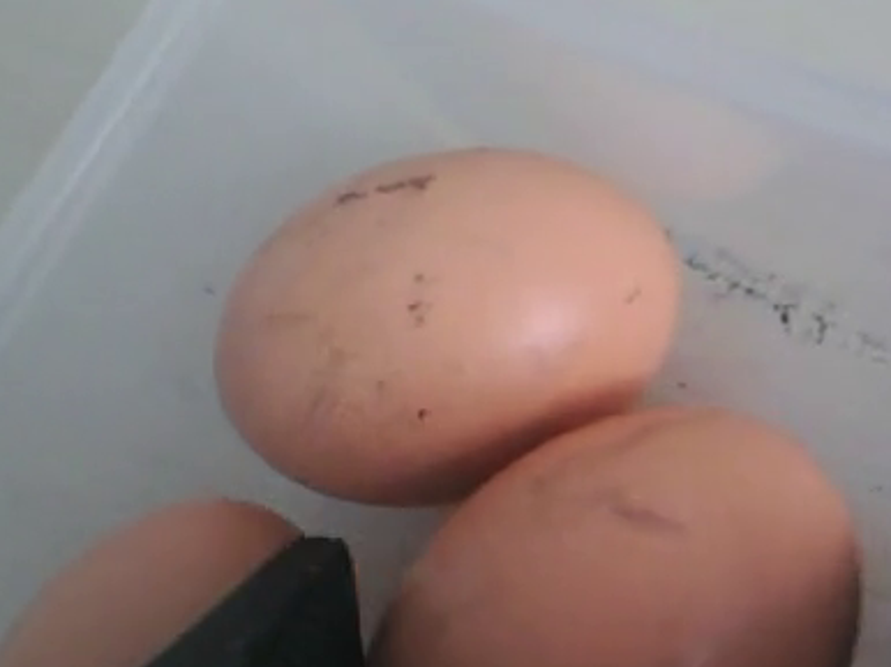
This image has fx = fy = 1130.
[request] How far is it from the fingertips to the brown egg at (x=610, y=658), in cm? Just the number.
[reply] 2.3
